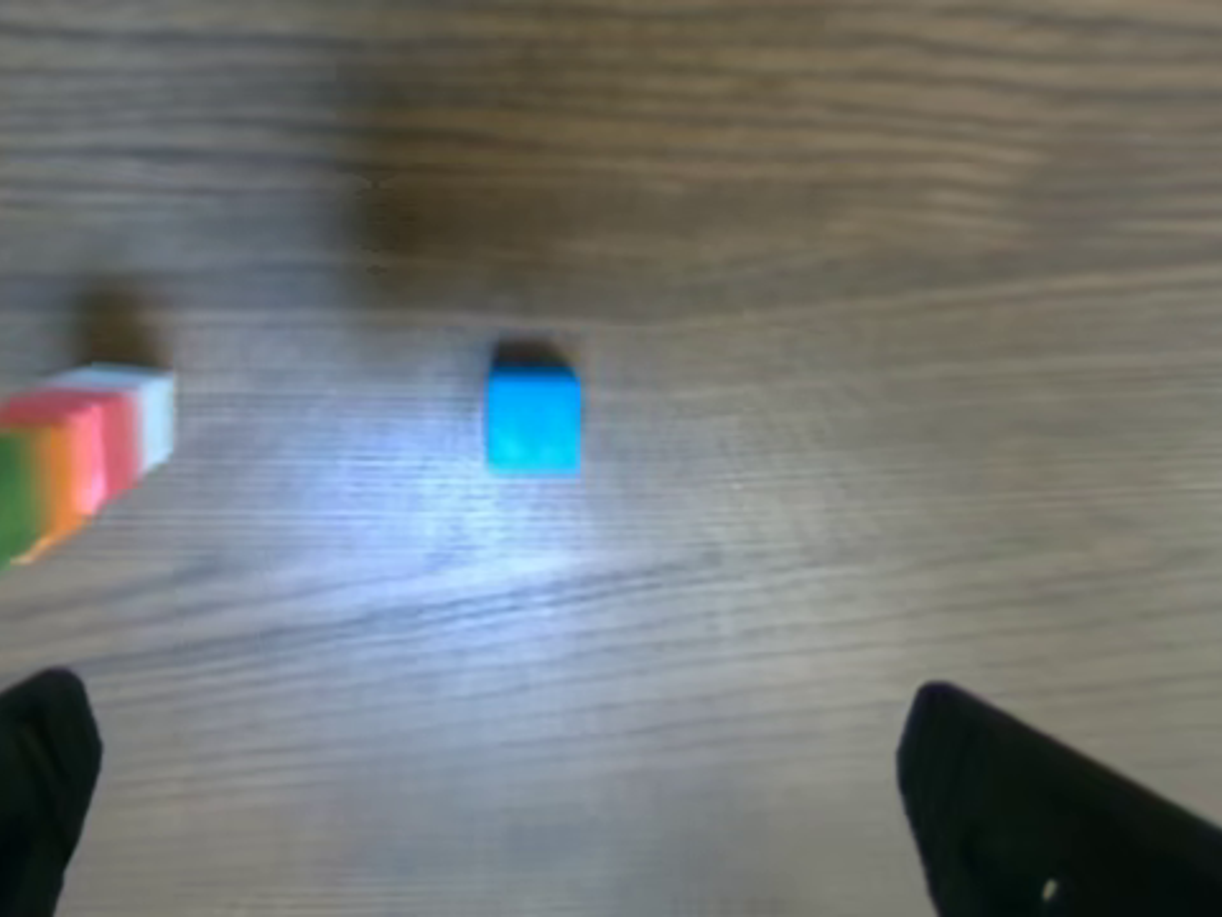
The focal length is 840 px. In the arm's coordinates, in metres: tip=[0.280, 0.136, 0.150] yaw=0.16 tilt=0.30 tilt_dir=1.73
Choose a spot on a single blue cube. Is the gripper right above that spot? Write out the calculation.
Single blue cube: at (530, 413)
Where the gripper would land: (503, 481)
Error right in the picture ≈ 0.007 m
Error up in the picture ≈ 0.020 m
Picture right, in the arm's axes = (cos(yaw), sin(yaw)) = (cos(0.16), sin(0.16)) = (0.987, 0.159)
Picture up, in the arm's axes = (-sin(yaw), cos(yaw)) = (-0.159, 0.987)
Move = error right × picture right + error up × picture up = 0.007 × (0.987, 0.159) + 0.020 × (-0.159, 0.987) = (0.004, 0.021) m
Target = tip + move = (0.280, 0.136) + (0.004, 0.021) = (0.284, 0.157) m
Length of the move = √(0.004² + 0.021²) = 0.021 m
Lined up (within 0.02 m)? 0.021 ≥ 0.02, so no
